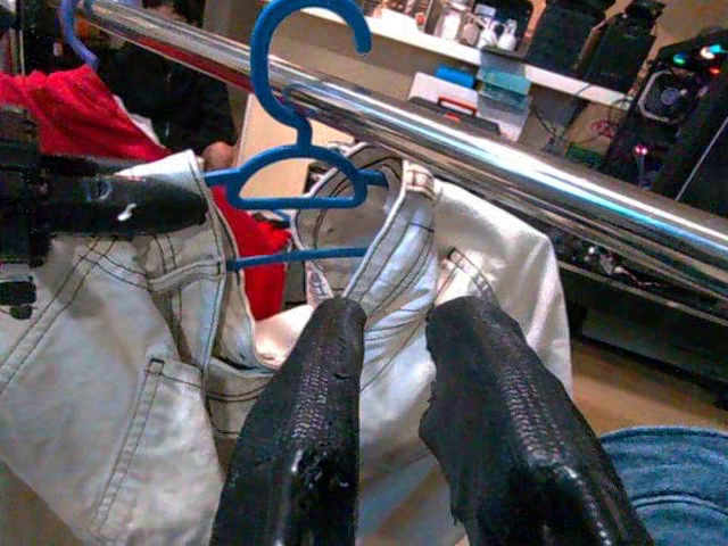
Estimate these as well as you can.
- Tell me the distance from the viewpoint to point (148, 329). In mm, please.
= 235
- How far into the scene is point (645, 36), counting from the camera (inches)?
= 44.4
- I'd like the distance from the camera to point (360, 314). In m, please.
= 0.095
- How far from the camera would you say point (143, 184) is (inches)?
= 8.2
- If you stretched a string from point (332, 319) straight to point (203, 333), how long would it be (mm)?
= 179
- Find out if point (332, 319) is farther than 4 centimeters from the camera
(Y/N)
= Y
